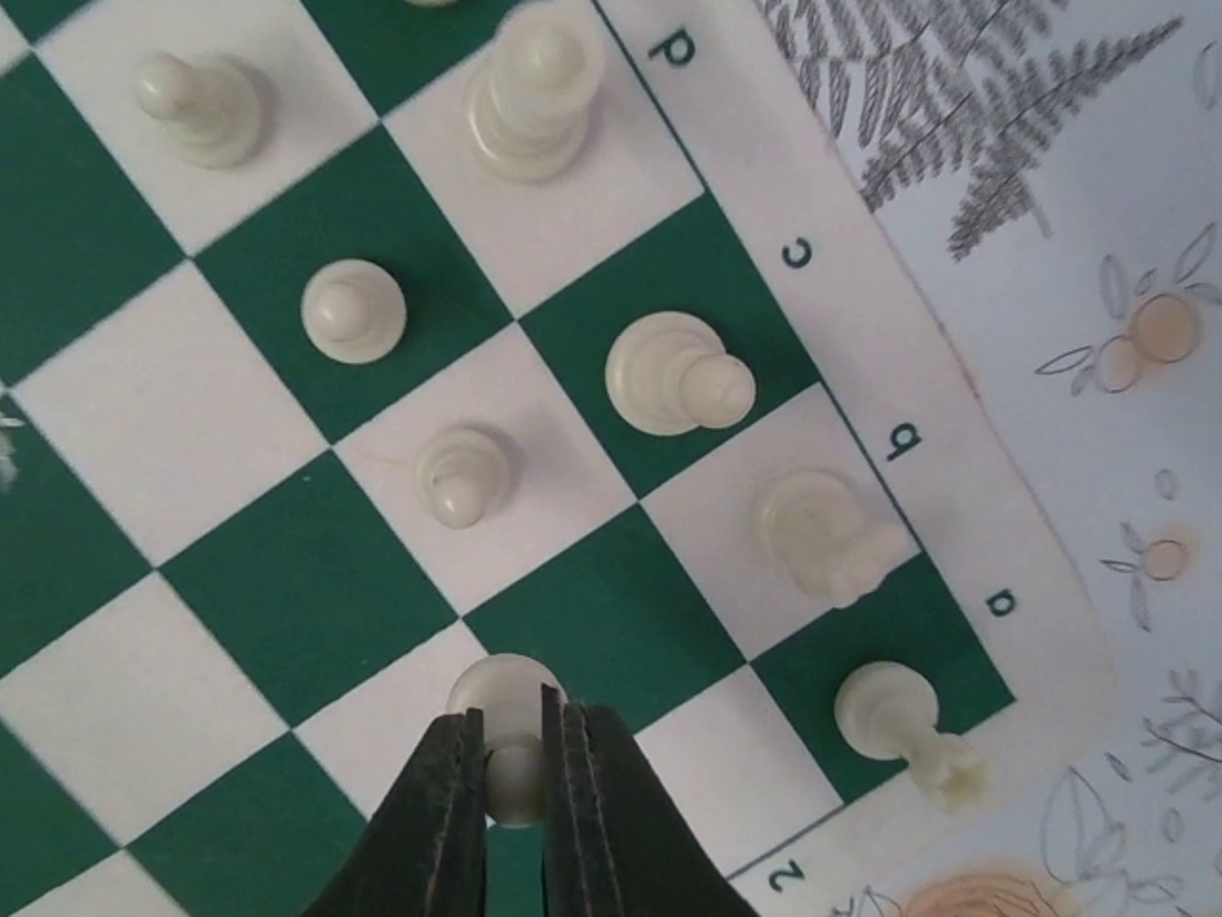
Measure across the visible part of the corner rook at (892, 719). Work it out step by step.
True size ~ 2.8 cm
Edge pixels: (857, 667), (950, 805)
Apparent size = sqrt((950 - 857)**2 + (805 - 667)**2) = 166 px
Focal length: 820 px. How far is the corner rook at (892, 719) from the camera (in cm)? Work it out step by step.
Distance = focal length * true size / apparent size = 820 * 2.8 / 166 = 13.8 cm
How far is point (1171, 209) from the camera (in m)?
0.137
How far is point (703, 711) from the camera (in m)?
0.149
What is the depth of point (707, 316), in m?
0.135
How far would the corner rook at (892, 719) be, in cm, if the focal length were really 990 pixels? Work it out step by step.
Distance = focal length * true size / apparent size = 990 * 2.8 / 166 = 16.7 cm
